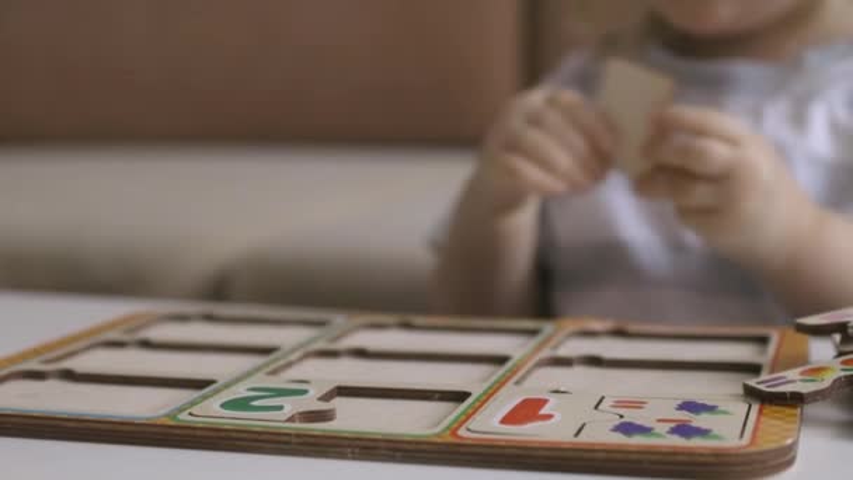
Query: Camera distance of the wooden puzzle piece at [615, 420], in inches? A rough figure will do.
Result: The depth is 22 in.
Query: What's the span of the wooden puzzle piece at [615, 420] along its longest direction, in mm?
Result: It's about 85 mm long.
